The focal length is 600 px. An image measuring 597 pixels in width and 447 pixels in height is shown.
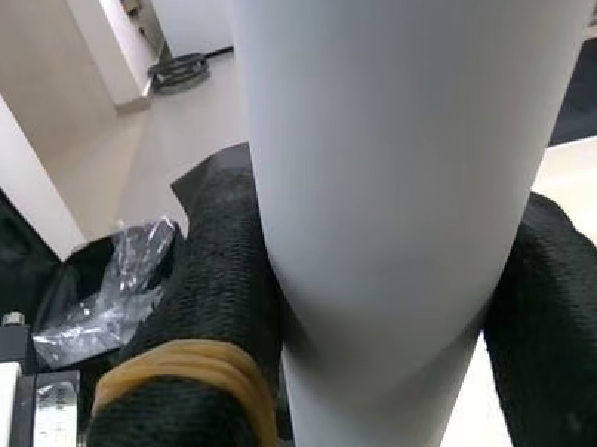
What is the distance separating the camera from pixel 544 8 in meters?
0.051

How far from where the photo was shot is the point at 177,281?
7.0 cm

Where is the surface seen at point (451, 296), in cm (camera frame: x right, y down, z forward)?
(1.7, 0.8, 6.8)

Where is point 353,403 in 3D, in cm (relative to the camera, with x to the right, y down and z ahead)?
(0.8, 2.5, 8.5)

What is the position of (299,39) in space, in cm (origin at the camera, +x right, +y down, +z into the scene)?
(0.0, -1.7, 5.4)

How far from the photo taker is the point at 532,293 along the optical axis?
0.233 ft

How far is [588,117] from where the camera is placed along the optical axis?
1.867 feet

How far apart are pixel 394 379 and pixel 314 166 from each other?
0.036 m

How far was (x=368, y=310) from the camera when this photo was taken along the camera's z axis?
6.8 centimetres

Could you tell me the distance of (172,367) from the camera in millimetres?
60

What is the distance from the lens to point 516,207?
2.44 inches

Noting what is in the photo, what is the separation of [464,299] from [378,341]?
1.1cm

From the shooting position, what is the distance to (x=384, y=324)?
70 millimetres

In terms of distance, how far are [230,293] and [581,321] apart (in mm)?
38

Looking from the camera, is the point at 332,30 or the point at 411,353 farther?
the point at 411,353

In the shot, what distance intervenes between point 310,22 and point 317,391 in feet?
0.180

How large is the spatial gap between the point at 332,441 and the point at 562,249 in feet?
0.163

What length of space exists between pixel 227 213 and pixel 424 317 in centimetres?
2.8

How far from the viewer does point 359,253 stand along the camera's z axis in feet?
0.201
